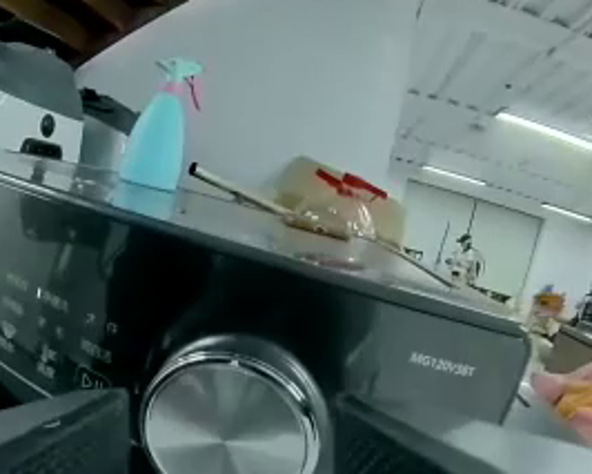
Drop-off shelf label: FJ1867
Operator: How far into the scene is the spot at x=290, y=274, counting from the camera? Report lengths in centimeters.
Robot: 12.7 cm.
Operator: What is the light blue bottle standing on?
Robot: The light blue bottle is standing on top of the dark machine with the big round knob.
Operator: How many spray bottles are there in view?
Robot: One
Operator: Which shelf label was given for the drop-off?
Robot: FJ1867
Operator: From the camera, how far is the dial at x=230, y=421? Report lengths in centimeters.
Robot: That's 10.8 cm.
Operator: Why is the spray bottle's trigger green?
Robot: The trigger isn't green; it is pinkish red.
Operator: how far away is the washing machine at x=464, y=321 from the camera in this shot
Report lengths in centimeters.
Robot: Depth: 11.7 cm.
